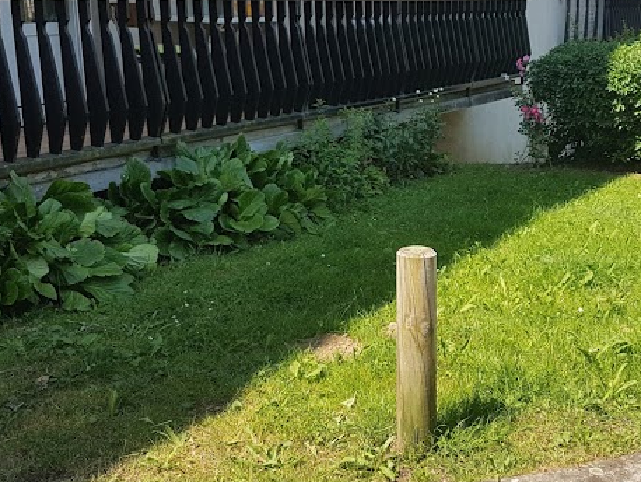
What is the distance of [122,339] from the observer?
4.57 meters

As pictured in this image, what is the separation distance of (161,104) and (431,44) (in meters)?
3.82

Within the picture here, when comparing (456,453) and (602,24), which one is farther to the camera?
(602,24)

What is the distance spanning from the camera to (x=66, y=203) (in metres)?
5.34

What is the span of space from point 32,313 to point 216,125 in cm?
226

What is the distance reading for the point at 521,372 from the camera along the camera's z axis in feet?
13.2

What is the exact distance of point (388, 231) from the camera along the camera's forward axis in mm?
6422

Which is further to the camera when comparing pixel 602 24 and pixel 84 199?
pixel 602 24

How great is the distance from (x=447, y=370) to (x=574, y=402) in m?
0.63

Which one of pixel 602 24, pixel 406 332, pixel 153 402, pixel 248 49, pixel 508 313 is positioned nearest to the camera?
pixel 406 332

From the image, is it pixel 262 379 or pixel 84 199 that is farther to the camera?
pixel 84 199

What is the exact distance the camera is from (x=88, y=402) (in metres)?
3.93

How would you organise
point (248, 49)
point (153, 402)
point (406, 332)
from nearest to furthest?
point (406, 332) < point (153, 402) < point (248, 49)

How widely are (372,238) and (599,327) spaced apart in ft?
6.89

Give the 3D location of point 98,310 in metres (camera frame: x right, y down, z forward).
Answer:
(-1.20, 0.37, 4.94)

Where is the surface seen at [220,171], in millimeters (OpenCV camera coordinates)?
(-696, -493, 6187)

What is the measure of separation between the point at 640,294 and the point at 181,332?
261cm

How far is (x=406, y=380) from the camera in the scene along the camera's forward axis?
3347 mm

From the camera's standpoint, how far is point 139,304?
16.4 feet

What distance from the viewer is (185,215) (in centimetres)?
594

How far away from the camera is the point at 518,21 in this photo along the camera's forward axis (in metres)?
10.9

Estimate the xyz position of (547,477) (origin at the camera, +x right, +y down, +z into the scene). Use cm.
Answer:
(86, 89, 328)

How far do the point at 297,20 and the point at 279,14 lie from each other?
0.76ft
